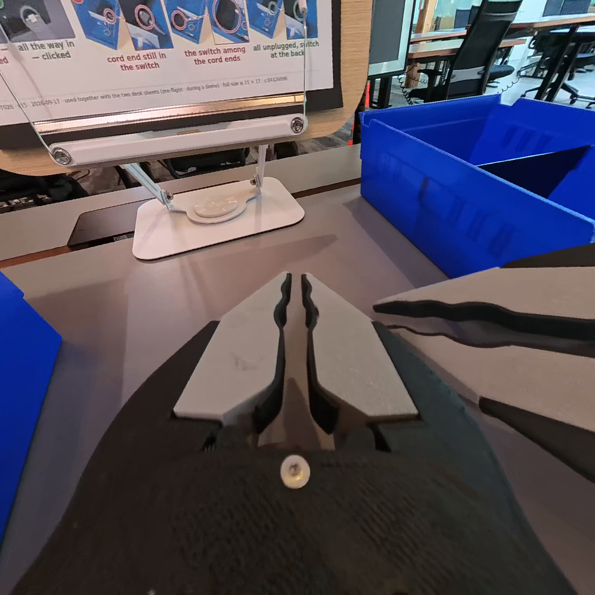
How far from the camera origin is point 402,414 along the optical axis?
0.06 m

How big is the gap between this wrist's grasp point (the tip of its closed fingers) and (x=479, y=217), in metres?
0.15

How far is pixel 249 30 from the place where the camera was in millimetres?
193

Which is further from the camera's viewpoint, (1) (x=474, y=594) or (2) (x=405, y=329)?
(2) (x=405, y=329)

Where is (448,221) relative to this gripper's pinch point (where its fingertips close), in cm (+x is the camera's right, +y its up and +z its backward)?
(13.8, 5.4, -7.4)

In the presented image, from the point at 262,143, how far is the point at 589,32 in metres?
4.42

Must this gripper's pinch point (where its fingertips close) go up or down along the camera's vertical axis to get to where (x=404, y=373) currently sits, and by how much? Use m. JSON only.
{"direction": "down", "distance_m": 0.037}

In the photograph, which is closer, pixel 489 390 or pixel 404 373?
pixel 404 373

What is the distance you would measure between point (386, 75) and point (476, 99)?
43.6 cm

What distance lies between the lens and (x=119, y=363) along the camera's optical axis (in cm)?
20.5

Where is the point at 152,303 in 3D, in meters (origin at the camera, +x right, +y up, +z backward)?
(-0.145, -0.006, -0.250)

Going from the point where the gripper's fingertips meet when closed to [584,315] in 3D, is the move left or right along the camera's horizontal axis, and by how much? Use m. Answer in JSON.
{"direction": "right", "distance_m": 0.107}

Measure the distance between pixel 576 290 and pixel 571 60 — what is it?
4532 millimetres

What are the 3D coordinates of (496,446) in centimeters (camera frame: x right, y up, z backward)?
(12.1, -9.1, -15.2)

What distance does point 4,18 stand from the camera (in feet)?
0.53

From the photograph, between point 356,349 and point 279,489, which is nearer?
point 279,489

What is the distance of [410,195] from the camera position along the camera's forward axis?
267 mm

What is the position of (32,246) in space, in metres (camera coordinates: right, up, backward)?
(-0.356, 0.068, -0.335)

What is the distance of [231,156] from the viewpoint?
163.5 cm

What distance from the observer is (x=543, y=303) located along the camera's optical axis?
0.335 feet

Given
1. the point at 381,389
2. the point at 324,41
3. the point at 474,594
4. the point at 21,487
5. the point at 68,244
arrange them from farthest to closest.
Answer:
the point at 68,244, the point at 324,41, the point at 21,487, the point at 381,389, the point at 474,594

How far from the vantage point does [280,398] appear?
7.8cm

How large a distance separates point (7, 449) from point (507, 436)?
30.2cm

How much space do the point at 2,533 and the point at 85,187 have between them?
3042 millimetres

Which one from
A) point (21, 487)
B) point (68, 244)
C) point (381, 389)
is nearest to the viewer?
point (381, 389)

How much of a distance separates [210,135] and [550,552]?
0.34 meters

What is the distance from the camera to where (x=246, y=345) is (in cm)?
8.4
